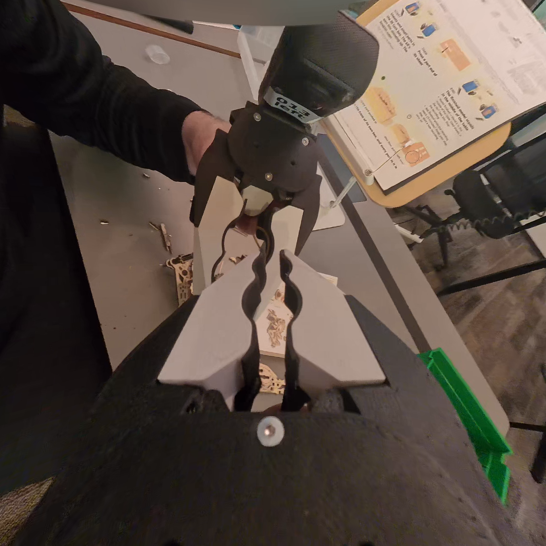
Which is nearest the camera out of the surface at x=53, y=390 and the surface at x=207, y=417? The closer one is the surface at x=207, y=417.
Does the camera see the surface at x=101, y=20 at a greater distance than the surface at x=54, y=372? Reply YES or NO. YES
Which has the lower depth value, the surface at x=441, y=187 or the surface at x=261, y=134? Going with the surface at x=261, y=134.
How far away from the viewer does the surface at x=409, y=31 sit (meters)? Looks like 0.397 m.
